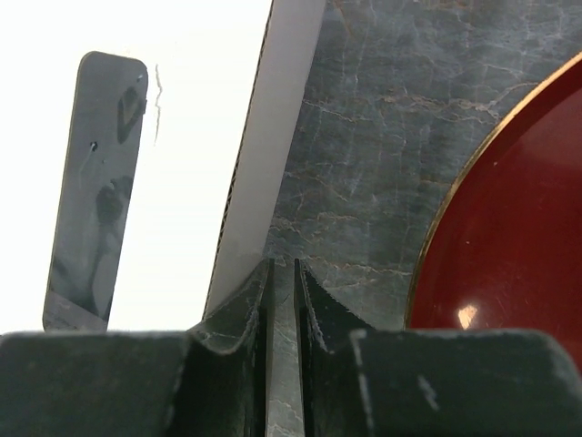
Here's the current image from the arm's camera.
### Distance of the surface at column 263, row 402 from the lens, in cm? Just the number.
9.9

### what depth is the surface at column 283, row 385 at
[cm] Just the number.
21.0

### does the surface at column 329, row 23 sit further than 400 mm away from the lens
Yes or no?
No.

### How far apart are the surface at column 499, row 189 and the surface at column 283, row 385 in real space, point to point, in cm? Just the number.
15.8

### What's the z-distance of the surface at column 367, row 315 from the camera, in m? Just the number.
0.190

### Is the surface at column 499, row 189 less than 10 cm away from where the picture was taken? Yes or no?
No.

